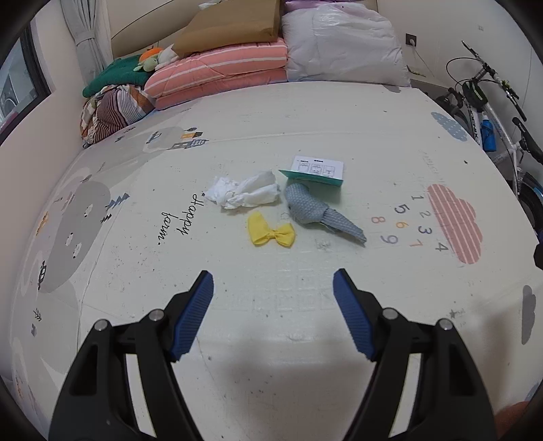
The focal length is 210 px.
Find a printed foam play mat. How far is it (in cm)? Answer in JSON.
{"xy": [271, 305], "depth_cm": 22.6}
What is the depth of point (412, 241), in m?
0.243
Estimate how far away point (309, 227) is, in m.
0.282
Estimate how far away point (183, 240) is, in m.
0.293
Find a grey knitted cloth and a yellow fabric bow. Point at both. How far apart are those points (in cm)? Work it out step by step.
Grey knitted cloth: pixel (313, 211), depth: about 26.5 cm
Yellow fabric bow: pixel (271, 232), depth: about 27.8 cm
Gap across the image: about 6.1 cm
Depth gap = 27.8 - 26.5 = 1.3 cm
Total distance = sqrt(gap across the image^2 + depth gap^2) = sqrt(6.1^2 + 1.3^2) = 6.2 cm
